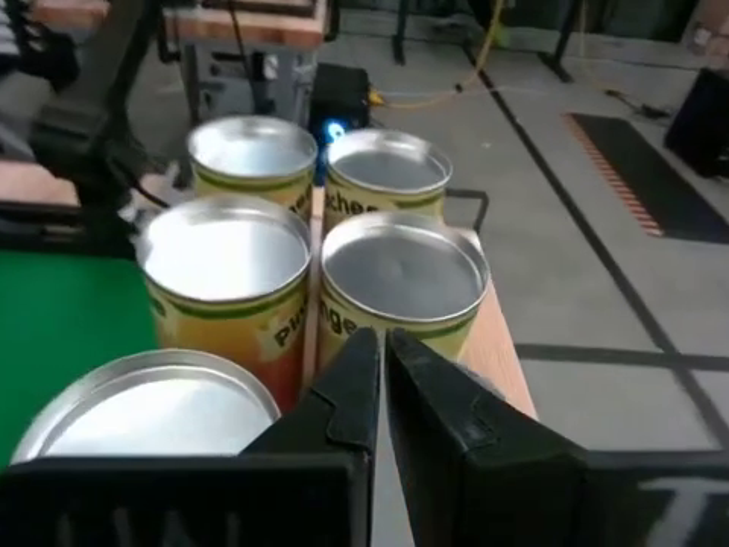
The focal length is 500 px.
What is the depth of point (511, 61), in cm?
454.5
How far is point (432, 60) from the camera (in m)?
4.173
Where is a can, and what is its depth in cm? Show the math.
Position in the image: (222, 248)
Opposite edges: (149, 294), (305, 305)
Apparent size = √((305 - 149)² + (305 - 294)²) = 156 px
Physical size ≈ 5.8 cm
Depth = focal length · physical size / apparent size = 500 · 5.8 / 156 = 18.6 cm
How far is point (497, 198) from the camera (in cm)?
246.9
